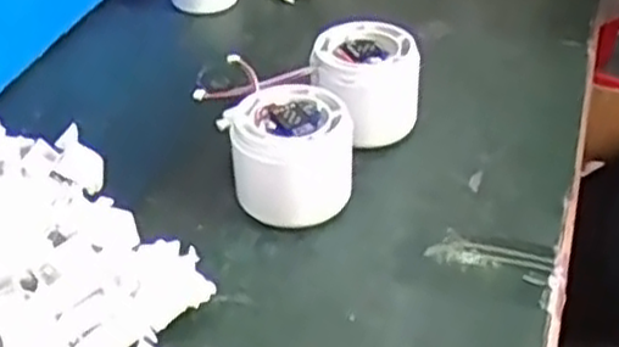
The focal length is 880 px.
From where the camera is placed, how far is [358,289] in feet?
1.296

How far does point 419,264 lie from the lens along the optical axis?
40.9cm

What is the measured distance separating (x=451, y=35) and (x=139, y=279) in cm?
30.7

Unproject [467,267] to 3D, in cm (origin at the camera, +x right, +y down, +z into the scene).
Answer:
(7.2, 4.3, 40.7)

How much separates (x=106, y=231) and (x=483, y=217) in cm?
18.4

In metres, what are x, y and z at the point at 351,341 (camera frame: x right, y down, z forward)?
(0.018, 0.072, 0.378)

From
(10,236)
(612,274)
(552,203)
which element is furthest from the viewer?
(612,274)

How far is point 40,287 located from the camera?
375 millimetres

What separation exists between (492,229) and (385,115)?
0.088 m

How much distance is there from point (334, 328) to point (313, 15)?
1.041ft

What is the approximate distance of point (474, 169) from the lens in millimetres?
473

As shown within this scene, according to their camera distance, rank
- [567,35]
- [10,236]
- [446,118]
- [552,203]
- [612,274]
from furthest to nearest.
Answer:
[612,274] → [567,35] → [446,118] → [552,203] → [10,236]

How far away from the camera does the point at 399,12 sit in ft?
2.150

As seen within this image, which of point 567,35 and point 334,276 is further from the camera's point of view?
point 567,35

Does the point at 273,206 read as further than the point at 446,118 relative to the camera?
No

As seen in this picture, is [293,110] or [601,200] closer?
[293,110]

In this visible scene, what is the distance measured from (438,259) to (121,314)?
146mm

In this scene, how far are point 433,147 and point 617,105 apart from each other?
114.9 cm

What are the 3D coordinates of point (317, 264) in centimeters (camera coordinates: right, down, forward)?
(0.4, 4.2, 41.0)

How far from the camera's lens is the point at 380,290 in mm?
395

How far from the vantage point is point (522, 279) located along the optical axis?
40.3cm

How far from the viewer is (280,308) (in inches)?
15.41

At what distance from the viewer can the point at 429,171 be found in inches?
19.03
